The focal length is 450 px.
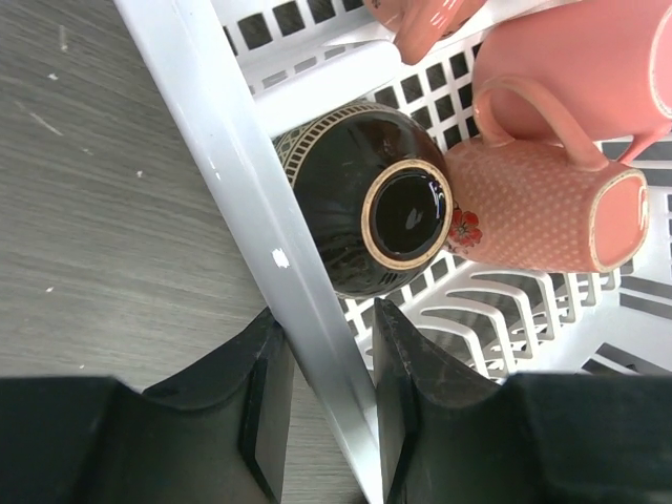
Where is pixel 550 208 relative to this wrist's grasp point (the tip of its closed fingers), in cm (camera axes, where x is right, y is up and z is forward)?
(10.7, 4.0, 7.1)

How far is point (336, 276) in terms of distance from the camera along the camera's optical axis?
224 mm

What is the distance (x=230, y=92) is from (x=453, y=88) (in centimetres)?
20.4

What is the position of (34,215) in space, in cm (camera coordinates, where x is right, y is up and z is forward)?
(-14.5, 1.7, 21.7)

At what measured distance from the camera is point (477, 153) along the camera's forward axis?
257mm

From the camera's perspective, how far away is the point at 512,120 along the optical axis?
0.250m

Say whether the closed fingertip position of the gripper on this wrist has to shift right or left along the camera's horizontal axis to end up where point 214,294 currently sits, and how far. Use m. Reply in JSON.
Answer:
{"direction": "left", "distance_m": 0.069}

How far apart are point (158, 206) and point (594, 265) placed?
22.4 centimetres

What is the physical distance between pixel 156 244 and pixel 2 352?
90mm

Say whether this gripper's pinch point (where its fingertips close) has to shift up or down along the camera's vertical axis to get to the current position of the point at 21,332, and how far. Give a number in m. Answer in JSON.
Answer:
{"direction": "down", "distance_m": 0.021}

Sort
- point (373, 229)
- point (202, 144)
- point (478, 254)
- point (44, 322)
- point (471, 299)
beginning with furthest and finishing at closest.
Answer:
point (471, 299)
point (478, 254)
point (44, 322)
point (373, 229)
point (202, 144)

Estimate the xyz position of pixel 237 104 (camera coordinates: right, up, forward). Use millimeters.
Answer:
(-21, 31, 96)

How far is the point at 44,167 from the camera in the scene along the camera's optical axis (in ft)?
0.703

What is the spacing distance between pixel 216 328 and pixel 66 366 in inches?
3.13

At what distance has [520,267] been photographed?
10.03 inches

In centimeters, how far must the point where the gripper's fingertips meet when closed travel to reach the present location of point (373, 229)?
6.7

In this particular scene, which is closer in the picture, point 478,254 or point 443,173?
point 443,173

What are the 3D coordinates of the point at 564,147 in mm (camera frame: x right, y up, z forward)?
(113, 51, 222)

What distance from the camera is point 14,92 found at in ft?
0.667

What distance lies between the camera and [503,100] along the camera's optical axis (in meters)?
0.249

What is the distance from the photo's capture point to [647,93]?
0.211 metres

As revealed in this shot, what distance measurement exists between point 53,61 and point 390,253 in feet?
0.585

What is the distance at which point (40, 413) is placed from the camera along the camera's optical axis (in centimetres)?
3.3

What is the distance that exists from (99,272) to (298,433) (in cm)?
16.9

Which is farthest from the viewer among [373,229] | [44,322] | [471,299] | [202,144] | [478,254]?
[471,299]

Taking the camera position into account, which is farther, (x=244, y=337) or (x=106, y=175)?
(x=106, y=175)
